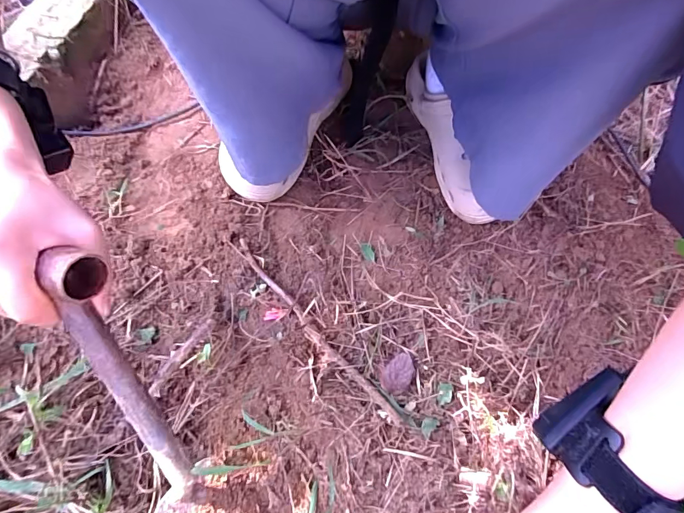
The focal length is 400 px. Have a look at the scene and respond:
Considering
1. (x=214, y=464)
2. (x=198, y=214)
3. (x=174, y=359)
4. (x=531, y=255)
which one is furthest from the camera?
(x=198, y=214)

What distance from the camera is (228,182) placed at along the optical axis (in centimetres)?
49.8

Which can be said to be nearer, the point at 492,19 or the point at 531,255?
the point at 492,19

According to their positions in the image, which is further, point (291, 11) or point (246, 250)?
point (246, 250)

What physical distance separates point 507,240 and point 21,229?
0.431 metres

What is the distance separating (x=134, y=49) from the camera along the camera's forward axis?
1.902 ft

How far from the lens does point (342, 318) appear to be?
0.434m

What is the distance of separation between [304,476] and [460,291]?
0.245 m

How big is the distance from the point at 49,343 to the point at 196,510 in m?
0.246

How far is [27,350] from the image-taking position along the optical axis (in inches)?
17.72

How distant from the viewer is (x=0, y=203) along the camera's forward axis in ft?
0.825

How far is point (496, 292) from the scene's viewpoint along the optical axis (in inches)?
17.00

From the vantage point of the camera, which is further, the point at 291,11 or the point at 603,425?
the point at 291,11

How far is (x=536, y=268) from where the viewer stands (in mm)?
439

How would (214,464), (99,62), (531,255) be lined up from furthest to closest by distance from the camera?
(99,62)
(531,255)
(214,464)

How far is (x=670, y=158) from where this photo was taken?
0.518 ft

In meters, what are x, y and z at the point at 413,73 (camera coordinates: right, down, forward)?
(0.097, -0.241, 0.521)

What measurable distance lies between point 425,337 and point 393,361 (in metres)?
0.042

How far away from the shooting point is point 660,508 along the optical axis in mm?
177

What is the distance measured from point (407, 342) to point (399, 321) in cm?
2.5

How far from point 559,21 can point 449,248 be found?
0.294 m

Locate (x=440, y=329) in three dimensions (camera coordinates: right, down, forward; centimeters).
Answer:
(10.7, 7.7, 41.7)

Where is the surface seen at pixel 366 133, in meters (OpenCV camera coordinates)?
(0.034, -0.158, 0.514)
